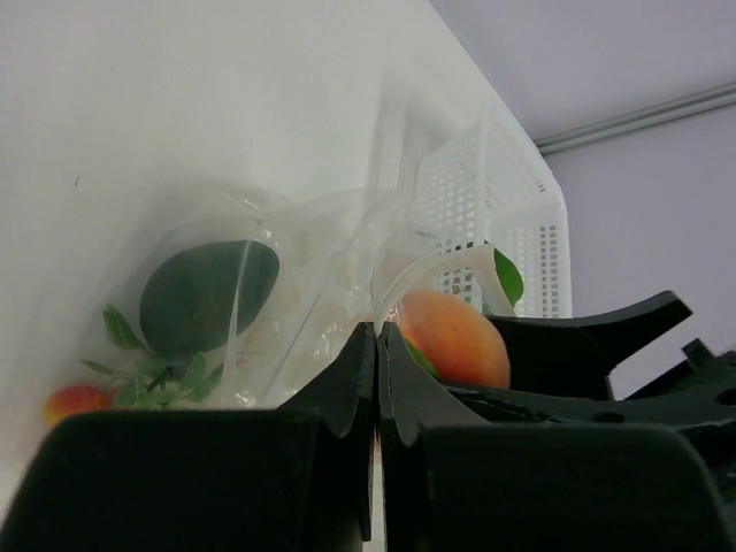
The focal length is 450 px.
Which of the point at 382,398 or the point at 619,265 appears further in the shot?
the point at 619,265

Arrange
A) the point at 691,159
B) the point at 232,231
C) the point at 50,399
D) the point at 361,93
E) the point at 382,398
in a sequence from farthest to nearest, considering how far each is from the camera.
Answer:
the point at 691,159 > the point at 361,93 > the point at 232,231 > the point at 50,399 > the point at 382,398

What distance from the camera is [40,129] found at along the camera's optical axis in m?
0.233

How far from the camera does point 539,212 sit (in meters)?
0.627

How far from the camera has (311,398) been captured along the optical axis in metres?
0.084

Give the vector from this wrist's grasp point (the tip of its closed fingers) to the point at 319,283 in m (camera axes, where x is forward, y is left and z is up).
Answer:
(0.232, 0.047, 0.013)

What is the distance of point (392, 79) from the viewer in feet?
1.667

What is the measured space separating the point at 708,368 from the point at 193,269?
274mm

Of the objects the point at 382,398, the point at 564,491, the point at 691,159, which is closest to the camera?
the point at 564,491

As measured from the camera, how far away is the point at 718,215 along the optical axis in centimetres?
72.2

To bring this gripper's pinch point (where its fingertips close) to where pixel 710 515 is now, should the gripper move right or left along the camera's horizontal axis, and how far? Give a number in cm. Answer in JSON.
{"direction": "right", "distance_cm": 2.2}

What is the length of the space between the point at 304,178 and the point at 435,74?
31.6cm

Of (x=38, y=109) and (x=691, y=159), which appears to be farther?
(x=691, y=159)

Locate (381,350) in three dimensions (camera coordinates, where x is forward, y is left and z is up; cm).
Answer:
(11.7, -0.2, -1.9)

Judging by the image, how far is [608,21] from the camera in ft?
2.109

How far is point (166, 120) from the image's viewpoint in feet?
0.946

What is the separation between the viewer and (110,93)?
263 millimetres

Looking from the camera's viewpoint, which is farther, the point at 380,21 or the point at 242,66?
the point at 380,21

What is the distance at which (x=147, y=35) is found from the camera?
0.285m

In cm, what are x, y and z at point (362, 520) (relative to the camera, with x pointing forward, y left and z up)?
(7.4, 0.2, -4.0)

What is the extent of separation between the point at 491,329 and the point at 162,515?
176 mm

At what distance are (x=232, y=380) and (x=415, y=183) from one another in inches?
12.33

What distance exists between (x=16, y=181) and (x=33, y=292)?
5.7 centimetres

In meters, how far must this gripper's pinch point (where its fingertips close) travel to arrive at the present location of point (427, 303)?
0.045

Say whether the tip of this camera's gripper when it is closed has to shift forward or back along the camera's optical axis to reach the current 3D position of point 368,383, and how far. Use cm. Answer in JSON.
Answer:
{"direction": "back", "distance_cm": 5.6}

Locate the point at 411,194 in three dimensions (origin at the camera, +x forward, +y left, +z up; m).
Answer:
(0.508, -0.042, 0.092)

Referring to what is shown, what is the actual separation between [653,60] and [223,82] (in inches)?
27.55
